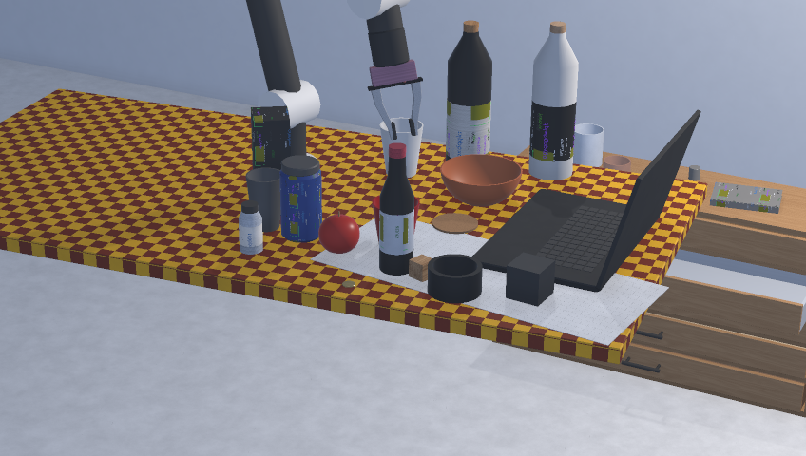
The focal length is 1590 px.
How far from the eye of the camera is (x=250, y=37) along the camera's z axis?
6.051 m

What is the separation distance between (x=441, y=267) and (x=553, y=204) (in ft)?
1.254

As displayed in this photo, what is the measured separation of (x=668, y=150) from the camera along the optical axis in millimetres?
2729

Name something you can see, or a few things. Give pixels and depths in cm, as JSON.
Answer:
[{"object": "jar", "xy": [300, 199], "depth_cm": 284.2}, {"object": "coaster", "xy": [454, 223], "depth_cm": 295.5}]

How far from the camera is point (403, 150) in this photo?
8.817 ft

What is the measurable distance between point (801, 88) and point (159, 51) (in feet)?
8.326

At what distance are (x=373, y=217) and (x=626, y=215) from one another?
561 mm

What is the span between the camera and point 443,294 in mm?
2668

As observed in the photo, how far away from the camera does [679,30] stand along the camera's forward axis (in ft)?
17.259

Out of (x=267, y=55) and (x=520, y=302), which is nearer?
(x=520, y=302)

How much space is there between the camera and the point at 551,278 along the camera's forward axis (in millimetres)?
2688

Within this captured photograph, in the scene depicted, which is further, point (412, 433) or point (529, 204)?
point (412, 433)

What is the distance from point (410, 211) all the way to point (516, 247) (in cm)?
23.5

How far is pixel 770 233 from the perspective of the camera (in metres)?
3.934

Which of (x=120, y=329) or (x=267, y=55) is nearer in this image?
(x=267, y=55)

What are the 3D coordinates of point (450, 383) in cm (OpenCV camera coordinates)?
(12.6, 41.5, 423.6)

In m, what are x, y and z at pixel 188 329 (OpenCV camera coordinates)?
(-0.609, 0.287, 4.500)

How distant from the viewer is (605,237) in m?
2.886
